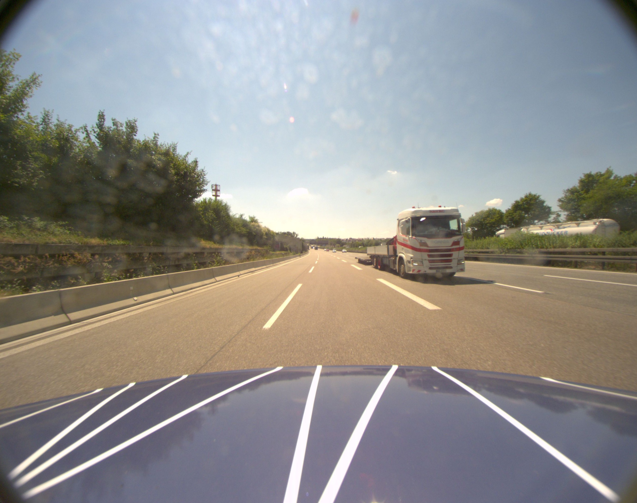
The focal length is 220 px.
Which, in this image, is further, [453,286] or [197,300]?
[453,286]

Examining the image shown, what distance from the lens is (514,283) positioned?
31.2 feet

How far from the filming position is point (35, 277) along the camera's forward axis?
5703 mm

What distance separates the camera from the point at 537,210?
40.8m

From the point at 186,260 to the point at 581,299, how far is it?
1584cm

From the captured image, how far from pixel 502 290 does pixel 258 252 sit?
2251cm

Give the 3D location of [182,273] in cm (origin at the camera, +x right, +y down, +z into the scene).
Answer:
(-702, 103, 1147)

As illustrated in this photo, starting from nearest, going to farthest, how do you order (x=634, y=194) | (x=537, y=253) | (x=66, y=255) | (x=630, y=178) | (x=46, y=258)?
1. (x=46, y=258)
2. (x=66, y=255)
3. (x=537, y=253)
4. (x=634, y=194)
5. (x=630, y=178)

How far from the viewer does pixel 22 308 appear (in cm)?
459

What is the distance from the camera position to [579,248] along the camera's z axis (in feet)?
46.1

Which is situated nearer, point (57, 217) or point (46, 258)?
point (46, 258)

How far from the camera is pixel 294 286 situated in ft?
35.1

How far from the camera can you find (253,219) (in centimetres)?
2959

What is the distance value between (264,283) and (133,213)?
7.03m

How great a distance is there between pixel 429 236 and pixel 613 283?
6807 mm

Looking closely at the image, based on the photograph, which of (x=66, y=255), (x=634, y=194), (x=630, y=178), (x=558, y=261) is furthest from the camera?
(x=630, y=178)

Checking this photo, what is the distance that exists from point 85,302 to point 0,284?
155 cm

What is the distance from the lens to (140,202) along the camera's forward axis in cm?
1123

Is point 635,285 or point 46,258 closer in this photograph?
point 46,258

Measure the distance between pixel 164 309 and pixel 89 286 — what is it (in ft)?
8.16

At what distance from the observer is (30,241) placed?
6.20 metres

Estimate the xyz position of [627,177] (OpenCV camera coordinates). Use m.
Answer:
(40.43, -10.06, 29.41)

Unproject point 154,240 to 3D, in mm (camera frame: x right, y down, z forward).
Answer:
(-8344, -658, 11267)
